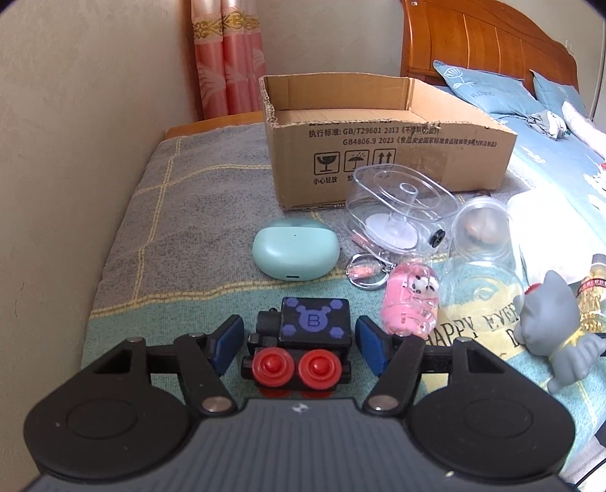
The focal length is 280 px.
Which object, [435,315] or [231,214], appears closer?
[435,315]

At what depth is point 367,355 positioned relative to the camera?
0.131m

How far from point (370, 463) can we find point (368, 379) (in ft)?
0.364

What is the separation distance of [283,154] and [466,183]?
0.190 m

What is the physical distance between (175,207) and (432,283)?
0.227 m

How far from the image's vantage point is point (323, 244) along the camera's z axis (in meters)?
0.186

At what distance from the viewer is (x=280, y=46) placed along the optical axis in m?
1.083

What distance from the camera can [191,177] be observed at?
0.283 m

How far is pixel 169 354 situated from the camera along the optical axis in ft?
0.303

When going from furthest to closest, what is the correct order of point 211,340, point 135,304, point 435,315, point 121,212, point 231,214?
1. point 121,212
2. point 231,214
3. point 135,304
4. point 435,315
5. point 211,340

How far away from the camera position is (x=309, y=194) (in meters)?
0.229

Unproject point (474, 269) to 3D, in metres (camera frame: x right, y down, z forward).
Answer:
(0.137, 0.011, 0.192)

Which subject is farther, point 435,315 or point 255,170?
point 255,170

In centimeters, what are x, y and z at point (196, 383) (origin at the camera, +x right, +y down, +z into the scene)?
(-2.8, 3.5, 6.8)

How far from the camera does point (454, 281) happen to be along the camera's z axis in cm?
18.6

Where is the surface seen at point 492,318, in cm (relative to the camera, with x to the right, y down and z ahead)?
(13.5, 4.5, 16.2)

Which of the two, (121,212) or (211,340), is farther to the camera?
(121,212)

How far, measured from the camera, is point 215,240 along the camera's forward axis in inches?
8.62

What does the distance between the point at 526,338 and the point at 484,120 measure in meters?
0.255

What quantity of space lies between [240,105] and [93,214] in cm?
58.9

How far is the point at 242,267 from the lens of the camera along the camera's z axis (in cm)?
19.8

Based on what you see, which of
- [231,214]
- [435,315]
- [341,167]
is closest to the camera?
[435,315]

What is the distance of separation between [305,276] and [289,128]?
103 millimetres
